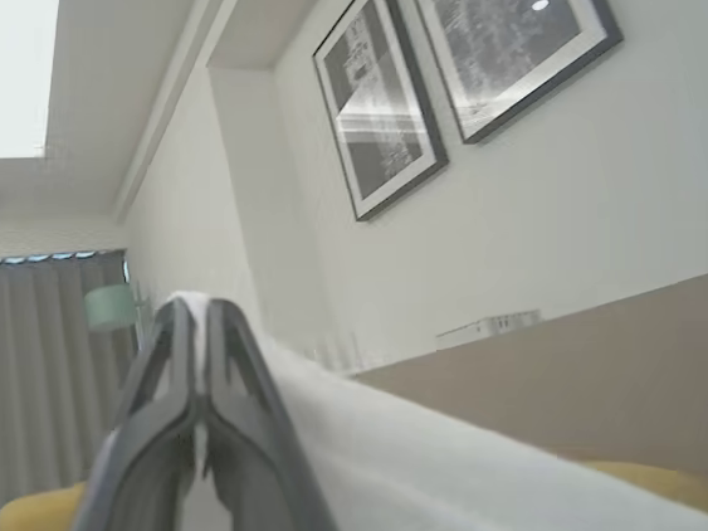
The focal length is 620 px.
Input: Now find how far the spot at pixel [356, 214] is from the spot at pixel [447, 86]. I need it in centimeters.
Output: Looks like 52.4 cm.
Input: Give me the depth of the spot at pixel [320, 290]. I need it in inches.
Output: I'd estimate 88.2 in.
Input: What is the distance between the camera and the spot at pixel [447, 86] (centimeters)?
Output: 163.6 cm or so.
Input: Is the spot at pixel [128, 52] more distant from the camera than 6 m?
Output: no
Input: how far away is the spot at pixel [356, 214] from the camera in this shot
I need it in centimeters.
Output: 201.6 cm, roughly.
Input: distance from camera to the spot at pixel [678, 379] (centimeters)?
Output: It's 94.2 cm away.
